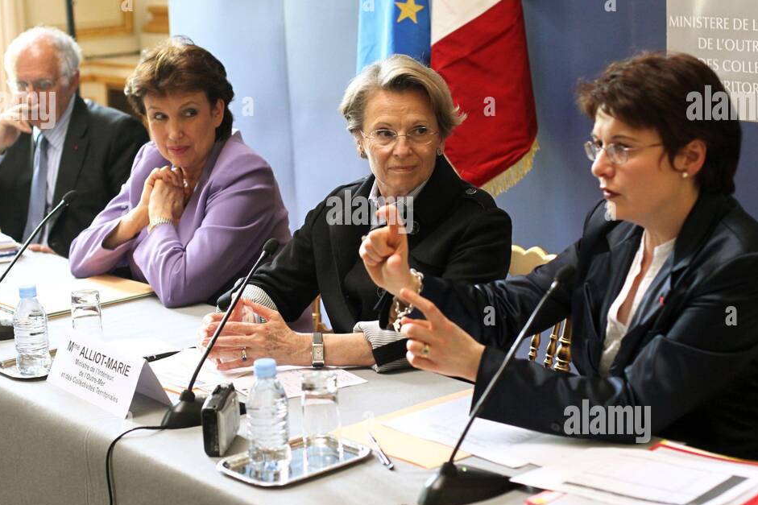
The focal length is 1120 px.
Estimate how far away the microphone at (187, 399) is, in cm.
200.0
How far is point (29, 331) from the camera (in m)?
2.375
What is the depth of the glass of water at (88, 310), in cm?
260.2
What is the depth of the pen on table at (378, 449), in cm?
178.9
